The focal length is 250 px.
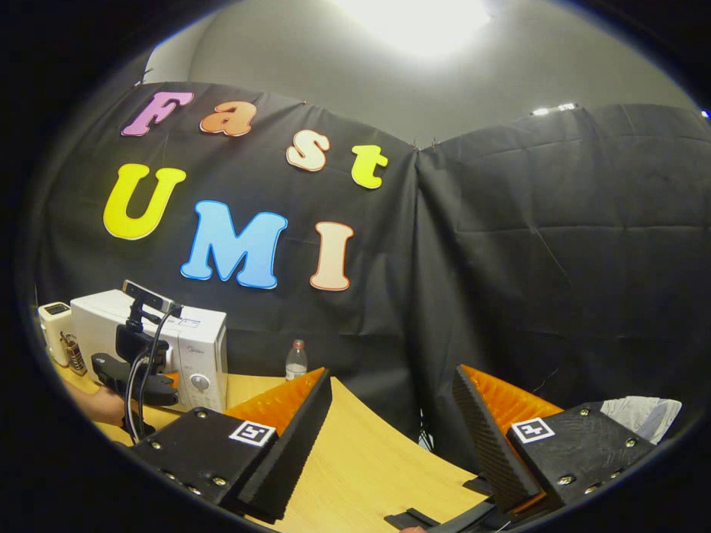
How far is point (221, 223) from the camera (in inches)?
30.62

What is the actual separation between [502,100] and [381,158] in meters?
1.472

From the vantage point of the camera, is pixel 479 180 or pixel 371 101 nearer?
pixel 479 180

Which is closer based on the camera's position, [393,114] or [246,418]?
[246,418]

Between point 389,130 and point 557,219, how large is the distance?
1136mm

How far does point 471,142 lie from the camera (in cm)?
86.8

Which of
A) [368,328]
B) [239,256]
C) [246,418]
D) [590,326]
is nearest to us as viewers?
[246,418]

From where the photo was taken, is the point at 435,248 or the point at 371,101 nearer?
the point at 435,248

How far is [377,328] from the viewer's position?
1.018 meters

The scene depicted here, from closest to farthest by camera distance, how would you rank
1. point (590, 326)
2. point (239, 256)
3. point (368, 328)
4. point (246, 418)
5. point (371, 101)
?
point (246, 418)
point (590, 326)
point (239, 256)
point (368, 328)
point (371, 101)

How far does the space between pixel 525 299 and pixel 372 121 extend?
1390 mm

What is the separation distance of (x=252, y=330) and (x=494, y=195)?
104.2cm

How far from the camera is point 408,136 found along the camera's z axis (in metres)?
1.289

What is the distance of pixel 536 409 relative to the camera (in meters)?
0.070

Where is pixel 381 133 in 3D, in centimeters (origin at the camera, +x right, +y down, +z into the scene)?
(11.0, -80.6, 112.2)

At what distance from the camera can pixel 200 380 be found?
0.399 metres

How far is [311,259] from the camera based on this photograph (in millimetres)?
942

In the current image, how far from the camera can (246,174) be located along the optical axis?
0.815 m

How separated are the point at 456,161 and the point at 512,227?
476 mm

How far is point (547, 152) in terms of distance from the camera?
558 mm

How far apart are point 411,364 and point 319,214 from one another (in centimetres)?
81.6

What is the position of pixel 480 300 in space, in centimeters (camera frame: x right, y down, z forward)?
(44.2, 13.6, 77.8)

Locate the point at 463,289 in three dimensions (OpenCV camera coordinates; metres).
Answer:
(0.414, 0.101, 0.872)
